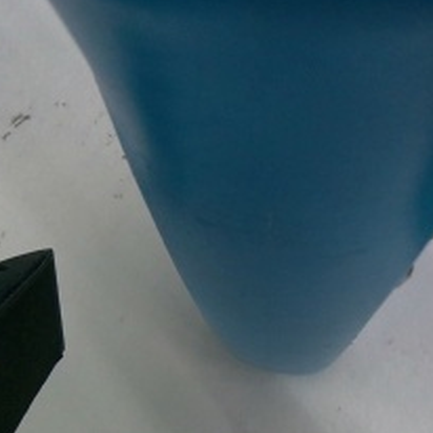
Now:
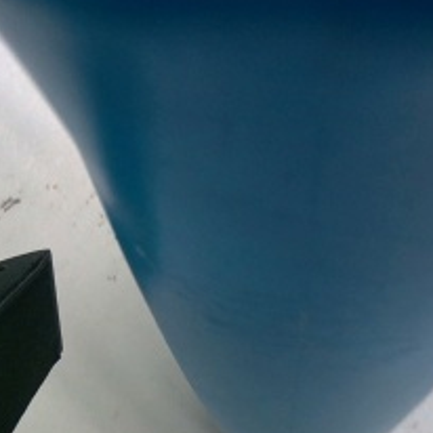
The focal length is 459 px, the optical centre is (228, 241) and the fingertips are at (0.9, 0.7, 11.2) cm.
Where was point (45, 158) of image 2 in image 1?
[53, 75]
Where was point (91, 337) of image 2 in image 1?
[97, 250]
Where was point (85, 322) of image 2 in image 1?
[91, 237]
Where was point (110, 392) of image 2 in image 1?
[114, 300]
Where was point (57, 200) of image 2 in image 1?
[66, 118]
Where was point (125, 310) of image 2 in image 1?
[129, 226]
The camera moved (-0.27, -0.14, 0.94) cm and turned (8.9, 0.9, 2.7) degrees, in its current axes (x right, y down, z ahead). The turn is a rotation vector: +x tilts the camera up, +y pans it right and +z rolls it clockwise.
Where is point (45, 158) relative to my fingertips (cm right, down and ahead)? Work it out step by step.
In image 1: (53, 75)
Lens distortion: small
Corrected for the turn = (53, 75) rotated by (-8.9, -0.9, -2.7) degrees = (46, 159)
Parallax in x = 46 - 45 = 1 px, too small to triangulate
Depth ~ 21.6 cm
Right of the camera = (x - centre x) * depth / focal length = (45 - 228) * 21.6 / 459 = -8.6 cm
Down from the camera = (y - centre y) * depth / focal length = (158 - 241) * 21.6 / 459 = -3.9 cm
From the fingertips = (right, down, depth) - fingertips = (-8.6, -3.9, 21.6) - (0.9, 0.7, 11.2) = (-9.5, -4.6, 10.4) cm
Between the fingers? no
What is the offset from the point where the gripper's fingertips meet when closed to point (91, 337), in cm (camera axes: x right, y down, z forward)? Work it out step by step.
In image 1: (97, 250)
Lens distortion: small
Corrected for the turn = (97, 250) rotated by (-8.9, -0.9, -2.7) degrees = (89, 329)
Parallax in y = 329 - 337 = -8 px, too small to triangulate
Depth ~ 17.0 cm
Right of the camera = (x - centre x) * depth / focal length = (91 - 228) * 17.0 / 459 = -5.1 cm
Down from the camera = (y - centre y) * depth / focal length = (337 - 241) * 17.0 / 459 = 3.6 cm
From the fingertips = (right, down, depth) - fingertips = (-5.1, 3.6, 17.0) - (0.9, 0.7, 11.2) = (-6.0, 2.9, 5.8) cm
Between the fingers? no
